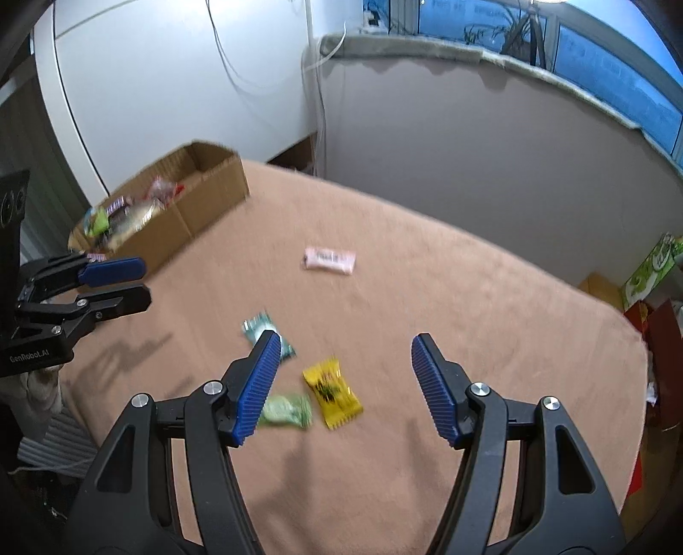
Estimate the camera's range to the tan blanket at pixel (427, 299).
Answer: Depth: 22.4 cm.
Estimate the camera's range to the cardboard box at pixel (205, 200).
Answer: Depth: 26.9 cm.
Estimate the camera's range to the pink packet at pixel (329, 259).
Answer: Depth: 25.3 cm.
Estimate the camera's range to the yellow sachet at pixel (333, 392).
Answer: Depth: 16.9 cm.
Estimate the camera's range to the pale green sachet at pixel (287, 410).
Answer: Depth: 16.6 cm.
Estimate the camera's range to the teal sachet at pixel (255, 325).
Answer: Depth: 21.1 cm.
